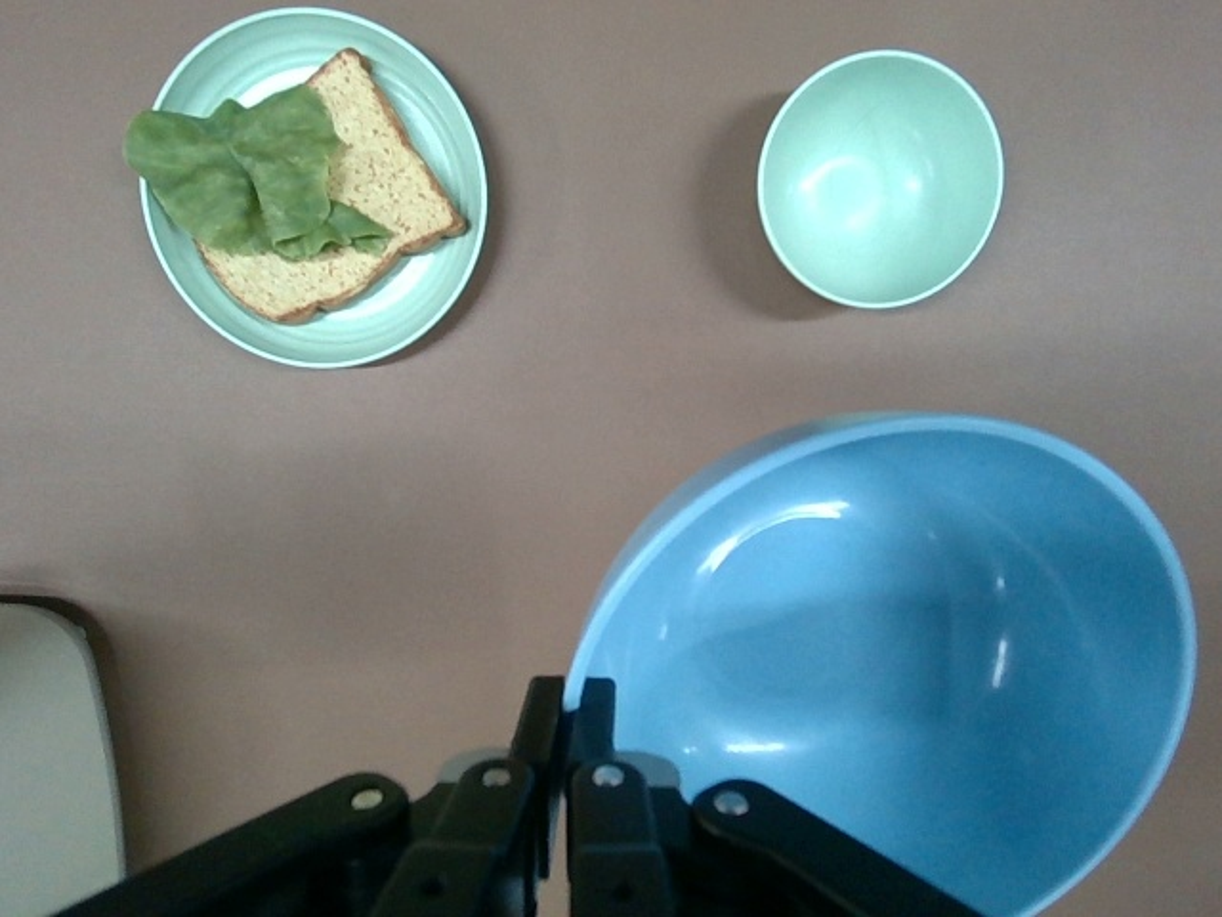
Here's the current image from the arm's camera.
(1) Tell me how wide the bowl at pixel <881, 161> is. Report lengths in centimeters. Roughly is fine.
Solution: 13 centimeters
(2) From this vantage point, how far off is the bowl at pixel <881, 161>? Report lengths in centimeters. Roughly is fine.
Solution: 44 centimeters
